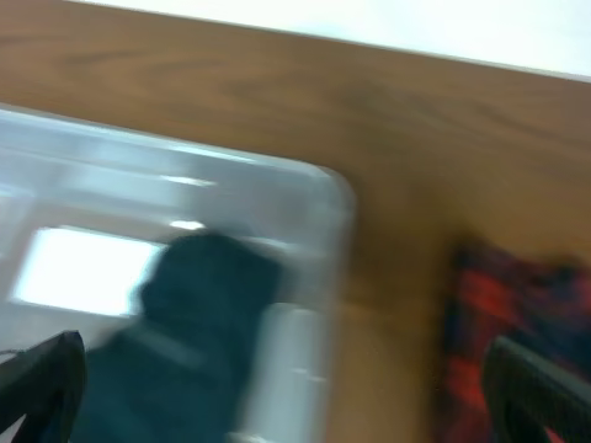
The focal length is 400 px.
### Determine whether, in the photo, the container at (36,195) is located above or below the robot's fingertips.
Above

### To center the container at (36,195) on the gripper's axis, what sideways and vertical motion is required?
24.3 centimeters to the left / 6.7 centimeters down

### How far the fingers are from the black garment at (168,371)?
About 28.2 centimeters

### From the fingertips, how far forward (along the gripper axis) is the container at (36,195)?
About 28.8 centimeters

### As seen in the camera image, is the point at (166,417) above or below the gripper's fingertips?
Below

